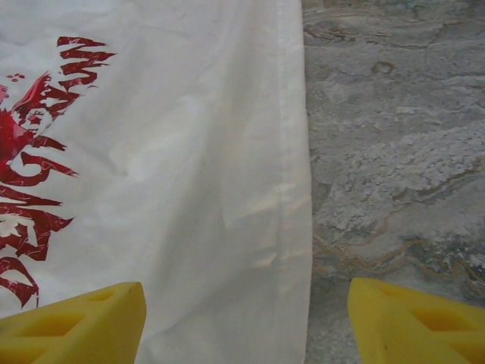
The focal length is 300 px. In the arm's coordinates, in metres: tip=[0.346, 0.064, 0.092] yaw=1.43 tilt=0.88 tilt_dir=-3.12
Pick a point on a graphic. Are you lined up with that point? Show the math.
Graphic: pixel (27, 227)
Going straight down, the gripper lands at: (275, 303)
Error right in the picture ≈ -0.168 m
Error up in the picture ≈ 0.052 m
Picture right, in the arm's axes = (cos(yaw), sin(yaw)) = (cos(1.43), sin(1.43)) = (0.140, 0.990)
Picture up, in the arm's axes = (-sin(yaw), cos(yaw)) = (-0.990, 0.140)
Move = error right × picture right + error up × picture up = -0.168 × (0.140, 0.990) + 0.052 × (-0.990, 0.140) = (-0.075, -0.159) m
New position = tip + move = (0.346, 0.064) + (-0.075, -0.159) = (0.271, -0.095) m
Length of the move = √((-0.075)² + (-0.159)²) = 0.176 m
Lined up (within 0.02 m)? 0.176 ≥ 0.02, so no
